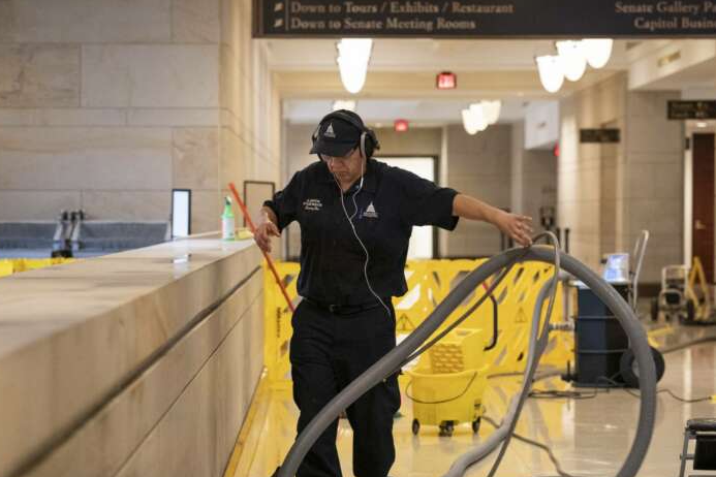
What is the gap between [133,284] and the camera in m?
3.64

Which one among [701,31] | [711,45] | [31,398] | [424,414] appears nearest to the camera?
[31,398]

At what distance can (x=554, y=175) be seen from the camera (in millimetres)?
36639

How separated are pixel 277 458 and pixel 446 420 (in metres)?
1.26

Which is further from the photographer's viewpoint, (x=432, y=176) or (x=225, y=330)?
(x=432, y=176)

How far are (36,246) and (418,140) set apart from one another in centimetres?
3098

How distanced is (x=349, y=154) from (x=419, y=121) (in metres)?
33.4

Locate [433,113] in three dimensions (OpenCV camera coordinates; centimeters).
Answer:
(200, -334, 3527)

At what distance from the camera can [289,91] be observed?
25.1 meters

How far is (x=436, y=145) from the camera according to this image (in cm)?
4223

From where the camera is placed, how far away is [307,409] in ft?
17.8

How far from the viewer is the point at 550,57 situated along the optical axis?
15.8 m

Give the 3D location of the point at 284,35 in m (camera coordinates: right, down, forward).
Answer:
(-0.65, -1.80, 11.77)

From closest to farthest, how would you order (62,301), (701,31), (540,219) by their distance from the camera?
(62,301), (701,31), (540,219)

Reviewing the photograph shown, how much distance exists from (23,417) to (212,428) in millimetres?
3502

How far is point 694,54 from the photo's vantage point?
18157mm

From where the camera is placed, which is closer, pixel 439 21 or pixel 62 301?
pixel 62 301

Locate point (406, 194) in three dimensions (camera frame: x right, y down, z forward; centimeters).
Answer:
(20, -18, 542)

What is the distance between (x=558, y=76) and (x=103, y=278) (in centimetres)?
1266

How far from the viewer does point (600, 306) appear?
10.1 m

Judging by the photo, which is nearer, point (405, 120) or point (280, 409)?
point (280, 409)

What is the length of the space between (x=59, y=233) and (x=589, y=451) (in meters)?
5.94

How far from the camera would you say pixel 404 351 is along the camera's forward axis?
481cm
